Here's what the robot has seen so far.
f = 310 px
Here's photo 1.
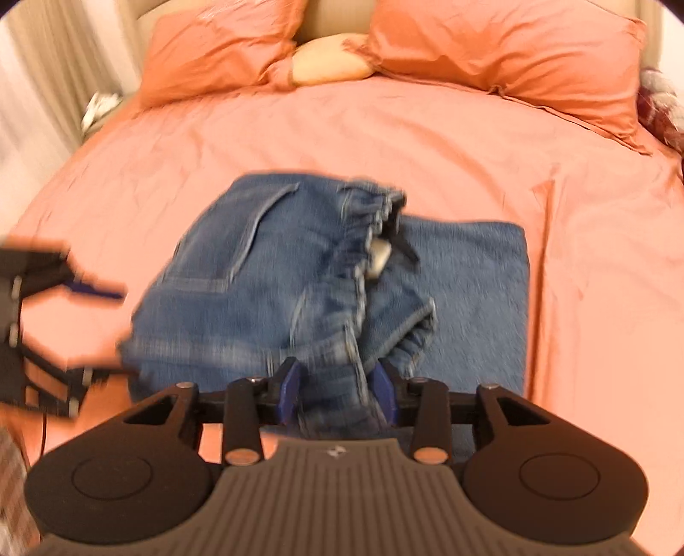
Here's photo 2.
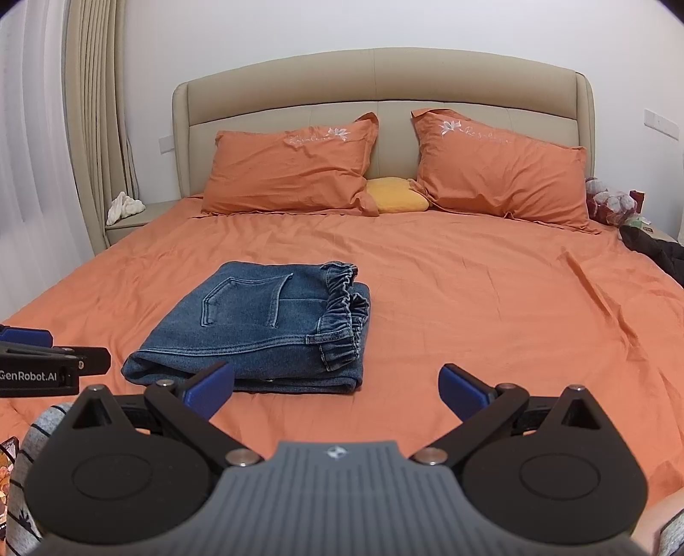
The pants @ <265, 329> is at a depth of forty-one centimetres.
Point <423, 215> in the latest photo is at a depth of ninety-nine centimetres.
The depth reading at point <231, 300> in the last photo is fifty-one centimetres.
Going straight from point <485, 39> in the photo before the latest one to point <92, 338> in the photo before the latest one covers eighty-five centimetres.
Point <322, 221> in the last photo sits ninety-eight centimetres from the camera.
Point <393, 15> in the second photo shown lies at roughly ninety-six centimetres from the camera.
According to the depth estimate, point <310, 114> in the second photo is one hundred eighteen centimetres from the camera.
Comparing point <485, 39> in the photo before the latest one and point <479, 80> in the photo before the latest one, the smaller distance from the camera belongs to point <485, 39> in the photo before the latest one.
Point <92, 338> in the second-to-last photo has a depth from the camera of thirty-three centimetres.
